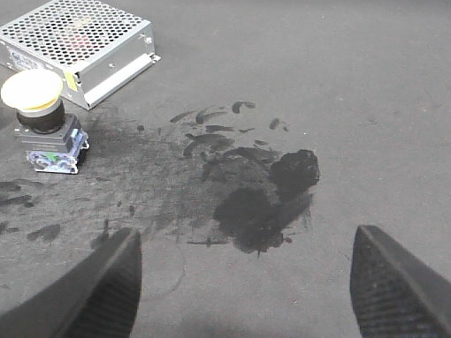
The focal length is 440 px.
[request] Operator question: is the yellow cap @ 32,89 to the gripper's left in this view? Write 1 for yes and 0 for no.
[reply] 1
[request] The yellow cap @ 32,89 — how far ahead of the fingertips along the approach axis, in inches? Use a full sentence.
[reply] Looking down the gripper's axis, the fingertips are behind the yellow cap @ 32,89 by 7.5 inches.
